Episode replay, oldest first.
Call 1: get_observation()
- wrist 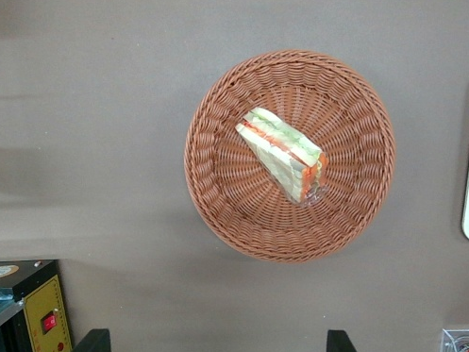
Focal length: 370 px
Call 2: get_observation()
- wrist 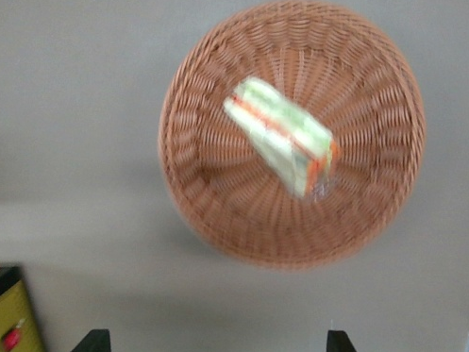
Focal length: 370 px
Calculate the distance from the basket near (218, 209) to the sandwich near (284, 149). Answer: 146mm
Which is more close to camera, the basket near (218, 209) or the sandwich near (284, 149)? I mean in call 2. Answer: The sandwich
